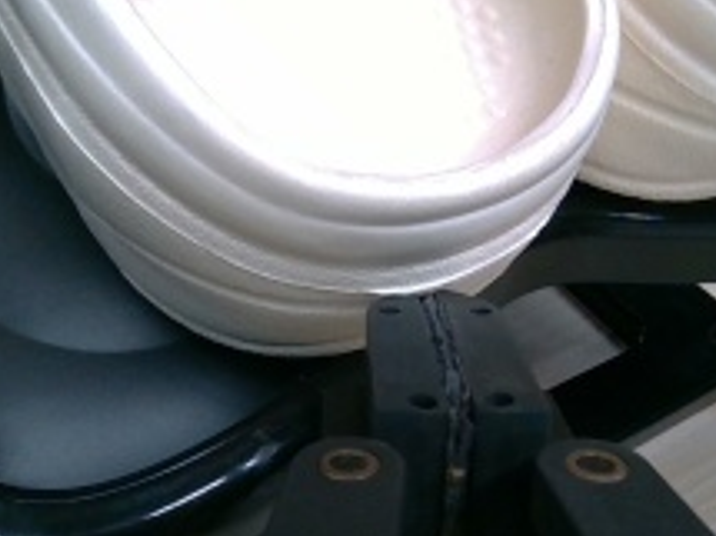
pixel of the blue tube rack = Not found
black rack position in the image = (78, 494)
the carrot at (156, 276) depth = No carrot in view
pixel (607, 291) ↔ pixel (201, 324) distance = 0.21 m
